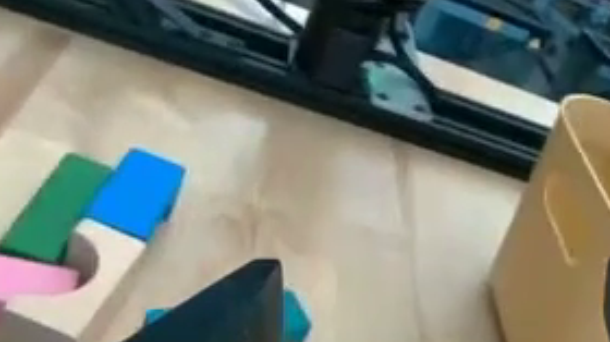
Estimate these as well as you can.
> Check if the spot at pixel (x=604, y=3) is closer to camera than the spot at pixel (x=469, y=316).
no
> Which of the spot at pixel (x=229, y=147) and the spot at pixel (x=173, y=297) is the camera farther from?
the spot at pixel (x=229, y=147)
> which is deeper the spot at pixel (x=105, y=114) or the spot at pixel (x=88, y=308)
the spot at pixel (x=105, y=114)
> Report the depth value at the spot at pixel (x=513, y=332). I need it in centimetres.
about 37.0 centimetres
